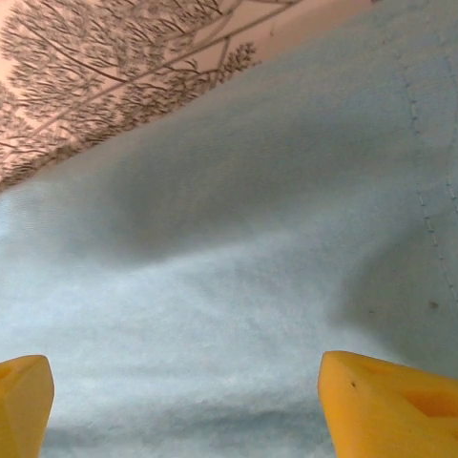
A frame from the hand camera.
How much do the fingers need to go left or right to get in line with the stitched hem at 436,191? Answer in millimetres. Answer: 63 millimetres to the right
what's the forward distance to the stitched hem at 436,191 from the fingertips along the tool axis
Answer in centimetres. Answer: About 1.8 centimetres
